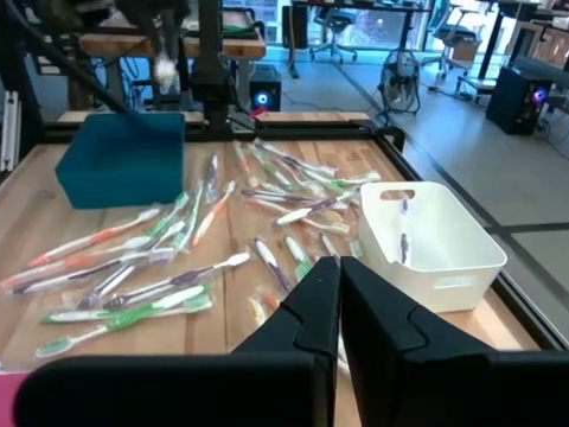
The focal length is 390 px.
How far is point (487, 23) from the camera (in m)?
4.19
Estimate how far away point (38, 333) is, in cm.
40.8
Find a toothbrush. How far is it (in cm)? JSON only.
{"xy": [104, 235], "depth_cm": 54.7}
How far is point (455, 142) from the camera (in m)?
3.05
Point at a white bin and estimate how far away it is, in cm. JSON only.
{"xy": [449, 282], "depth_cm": 44.3}
